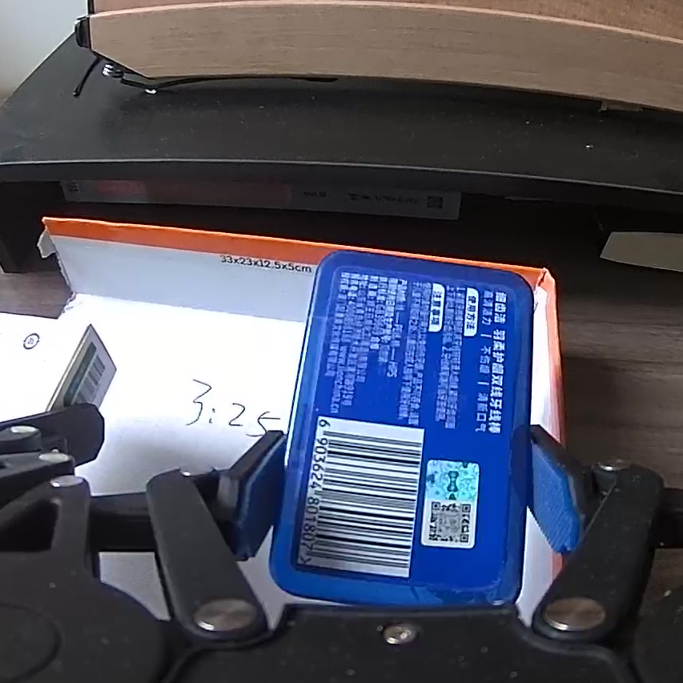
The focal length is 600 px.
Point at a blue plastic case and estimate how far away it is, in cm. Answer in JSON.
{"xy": [413, 411], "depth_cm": 12.7}
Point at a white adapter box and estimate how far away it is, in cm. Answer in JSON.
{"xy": [13, 371], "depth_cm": 16.4}
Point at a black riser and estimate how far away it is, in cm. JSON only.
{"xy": [421, 186], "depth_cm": 24.0}
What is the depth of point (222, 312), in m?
0.271
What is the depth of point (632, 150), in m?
0.248
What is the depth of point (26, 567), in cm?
5.6
